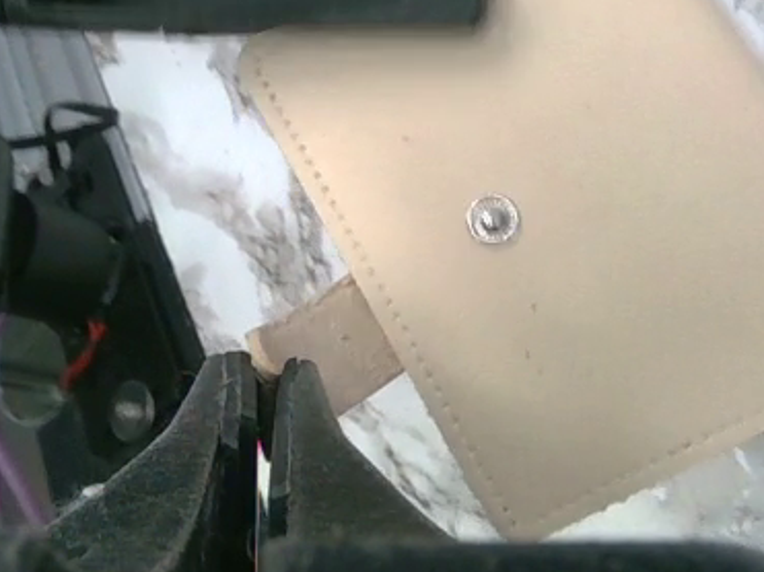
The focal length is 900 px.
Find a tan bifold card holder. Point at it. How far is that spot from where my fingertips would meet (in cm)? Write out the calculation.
Where the fingertips would meet: at (272, 376), depth ≈ 14.9 cm
Tan bifold card holder: at (629, 287), depth ≈ 15.0 cm
Ahead = object depth - fingertip depth = 15.0 - 14.9 = 0.1 cm
Right of the fingertips ≈ 6.0 cm
Down from the fingertips ≈ -1.5 cm
Straight-line distance = √(ahead² + right² + down²) = √(0.1² + 6.0² + (-1.5)²) = 6.2 cm
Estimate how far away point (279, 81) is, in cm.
16.4
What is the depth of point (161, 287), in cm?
46.8
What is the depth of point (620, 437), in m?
0.147
